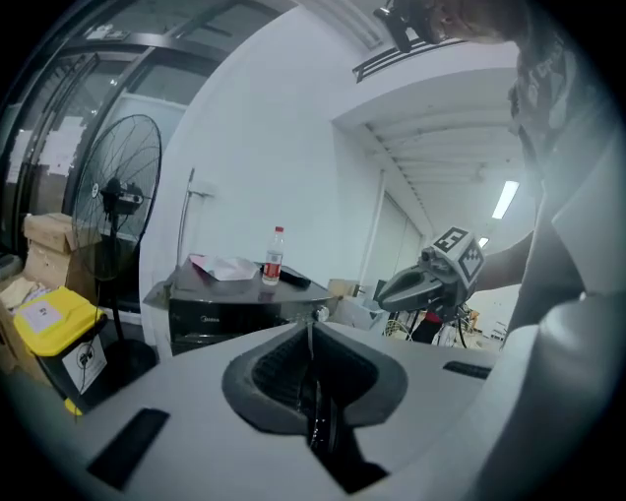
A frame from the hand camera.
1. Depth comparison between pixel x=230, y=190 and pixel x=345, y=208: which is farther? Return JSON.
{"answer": "pixel x=345, y=208"}
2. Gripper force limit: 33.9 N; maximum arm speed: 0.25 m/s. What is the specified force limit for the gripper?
33.9 N
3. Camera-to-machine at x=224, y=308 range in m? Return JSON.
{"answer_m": 0.327}
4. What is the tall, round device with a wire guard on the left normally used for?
Circulating air for cooling
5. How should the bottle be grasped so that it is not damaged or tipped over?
Grip it gently around the middle of its body and keep it upright.
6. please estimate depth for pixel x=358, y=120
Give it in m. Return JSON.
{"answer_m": 1.169}
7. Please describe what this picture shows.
A fisheye view of an indoor room shows dark gripper jaws in the foreground, a bottle on a dark appliance, a fan, a yellow-lidded bin, and a person at the right holding a device with square black-and-white markers.
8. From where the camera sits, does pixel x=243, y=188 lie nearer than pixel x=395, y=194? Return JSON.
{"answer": true}
